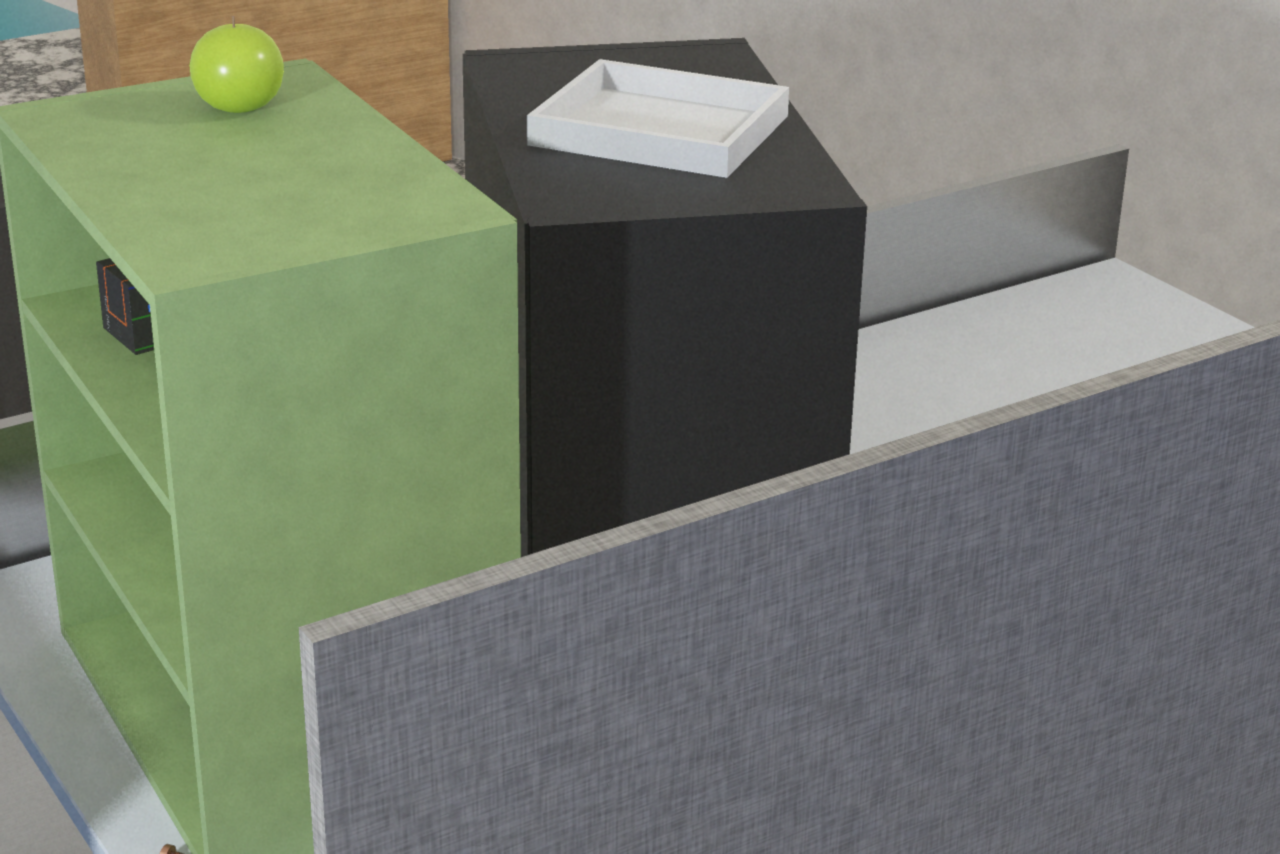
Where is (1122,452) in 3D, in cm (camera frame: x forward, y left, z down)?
(166.4, -36.7, 1.9)

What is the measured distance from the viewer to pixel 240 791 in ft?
6.155

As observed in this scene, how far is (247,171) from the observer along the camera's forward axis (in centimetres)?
185.8

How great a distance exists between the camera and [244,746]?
185.8cm

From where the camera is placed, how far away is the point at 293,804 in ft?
6.270

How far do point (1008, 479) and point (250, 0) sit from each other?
12.300 ft

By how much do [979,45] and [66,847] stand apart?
8.271ft

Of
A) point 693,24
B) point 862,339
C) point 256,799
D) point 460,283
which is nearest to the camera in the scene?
point 460,283

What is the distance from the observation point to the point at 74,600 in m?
2.229

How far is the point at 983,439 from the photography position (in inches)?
61.83

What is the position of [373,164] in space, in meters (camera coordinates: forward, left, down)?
(1.877, 0.228, -0.225)

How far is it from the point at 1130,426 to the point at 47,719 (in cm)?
109.2

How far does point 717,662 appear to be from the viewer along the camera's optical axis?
1515mm

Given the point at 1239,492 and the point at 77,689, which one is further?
the point at 77,689

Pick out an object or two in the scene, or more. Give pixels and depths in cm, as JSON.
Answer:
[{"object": "tray", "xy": [659, 117], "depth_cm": 212.6}]

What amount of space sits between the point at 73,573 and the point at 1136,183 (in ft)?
8.363

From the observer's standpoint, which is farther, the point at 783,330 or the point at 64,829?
the point at 64,829

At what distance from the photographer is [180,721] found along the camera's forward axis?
210.0cm
